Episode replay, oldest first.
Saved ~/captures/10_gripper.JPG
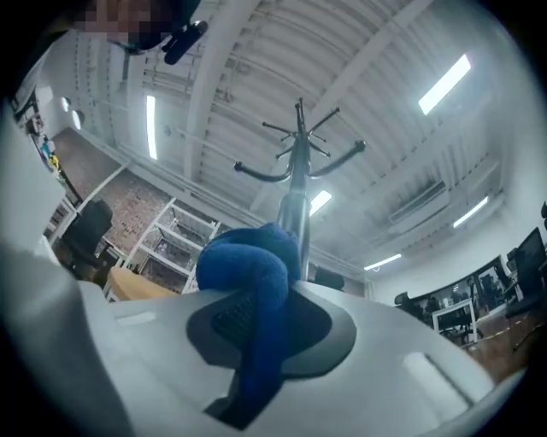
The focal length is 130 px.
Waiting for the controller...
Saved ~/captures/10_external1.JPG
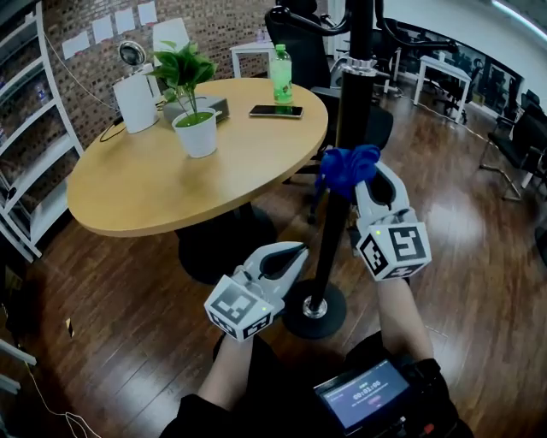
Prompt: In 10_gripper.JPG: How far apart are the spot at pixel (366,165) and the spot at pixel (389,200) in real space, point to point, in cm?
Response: About 104 cm apart.

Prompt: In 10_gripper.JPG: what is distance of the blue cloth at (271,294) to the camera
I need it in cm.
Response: I'd estimate 8 cm.

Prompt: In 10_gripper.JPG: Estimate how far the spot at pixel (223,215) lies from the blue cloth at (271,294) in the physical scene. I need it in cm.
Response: approx 317 cm

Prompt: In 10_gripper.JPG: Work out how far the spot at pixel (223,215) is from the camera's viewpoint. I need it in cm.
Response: The spot at pixel (223,215) sits about 299 cm away.

